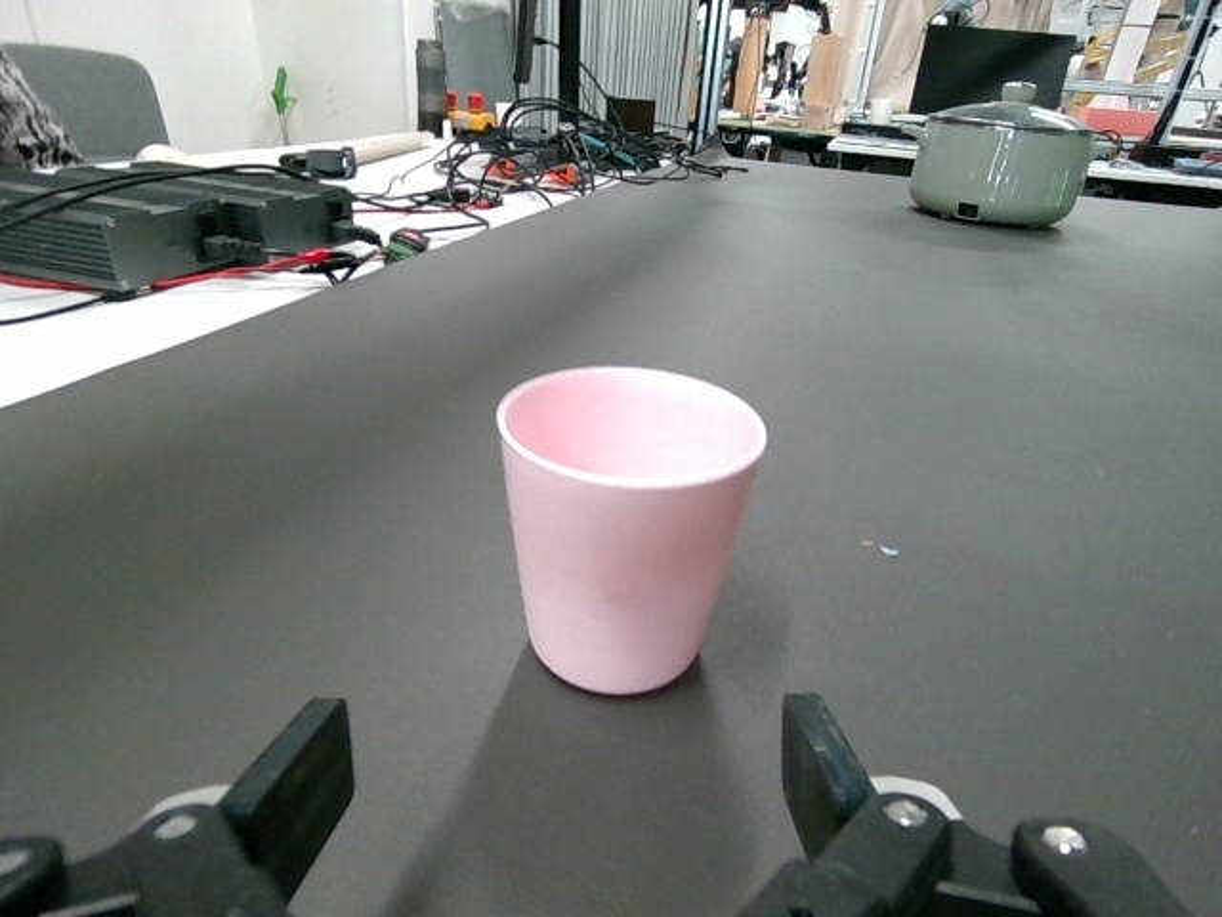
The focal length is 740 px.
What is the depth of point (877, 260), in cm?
84.1
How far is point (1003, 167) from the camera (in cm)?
105.1
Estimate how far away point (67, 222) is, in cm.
54.4
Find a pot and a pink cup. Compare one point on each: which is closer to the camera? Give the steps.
Pot: at (1007, 161), depth ≈ 104.6 cm
Pink cup: at (631, 463), depth ≈ 25.0 cm
Comparison: 25.0 < 104.6
Answer: pink cup
